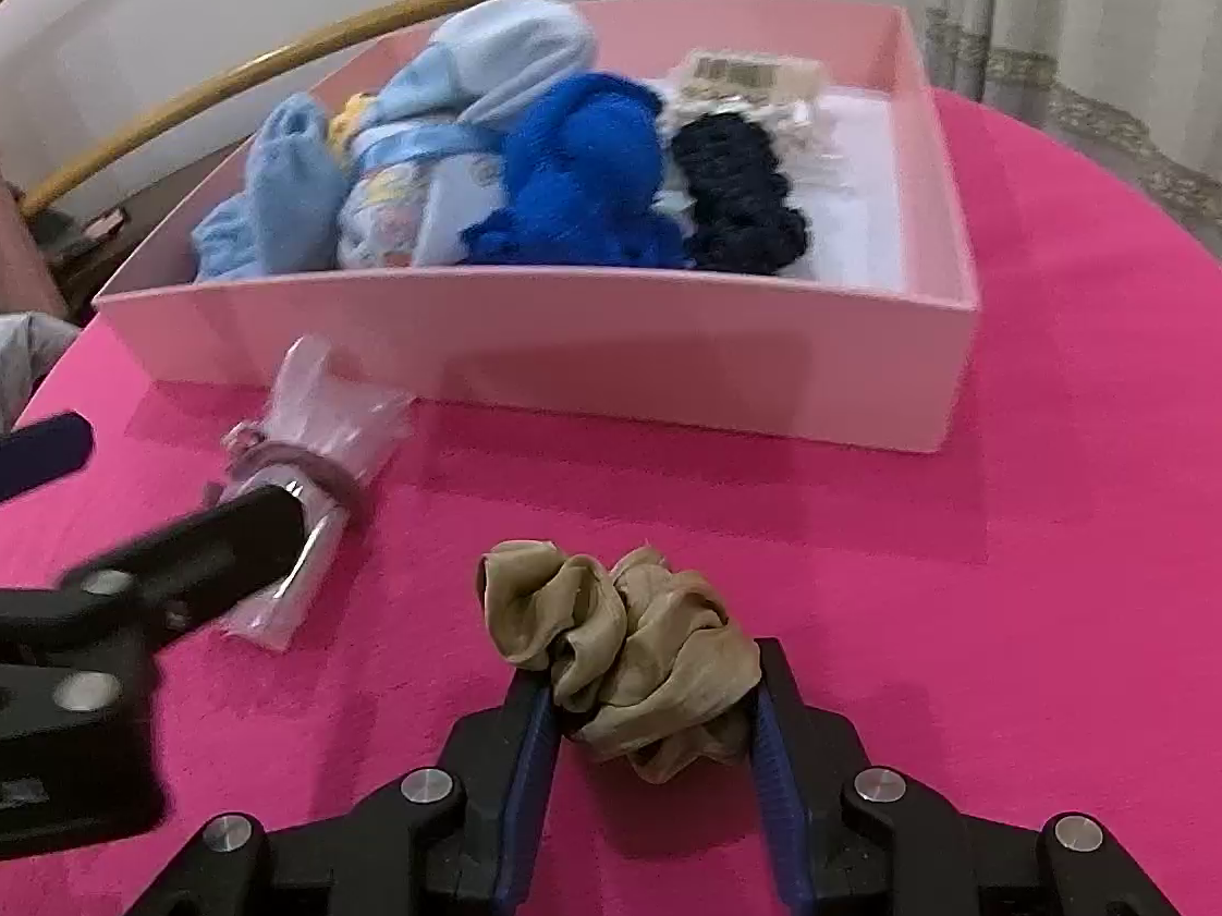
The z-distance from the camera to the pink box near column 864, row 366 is 14 cm.
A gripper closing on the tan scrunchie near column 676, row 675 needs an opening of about 3 cm.
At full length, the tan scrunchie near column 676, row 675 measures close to 5 cm.
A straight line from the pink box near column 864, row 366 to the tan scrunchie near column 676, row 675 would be 8 cm long.
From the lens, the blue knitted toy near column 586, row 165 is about 17 cm away.
